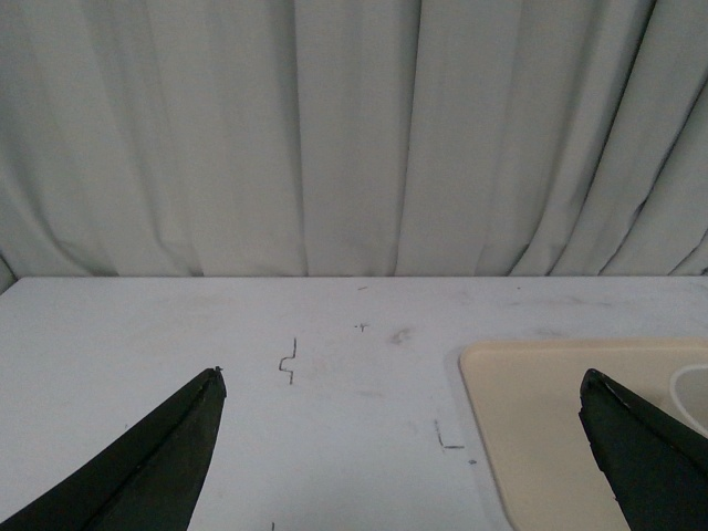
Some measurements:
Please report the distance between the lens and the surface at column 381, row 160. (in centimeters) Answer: Somewhere near 49.4 centimeters.
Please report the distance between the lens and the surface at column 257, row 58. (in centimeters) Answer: Somewhere near 43.4 centimeters.
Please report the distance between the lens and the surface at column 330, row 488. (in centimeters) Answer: Somewhere near 34.5 centimeters.
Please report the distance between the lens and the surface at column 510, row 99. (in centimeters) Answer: Somewhere near 46.0 centimeters.
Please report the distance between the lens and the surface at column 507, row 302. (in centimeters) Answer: Somewhere near 56.9 centimeters.
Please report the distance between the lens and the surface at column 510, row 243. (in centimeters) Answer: Somewhere near 58.1 centimeters.
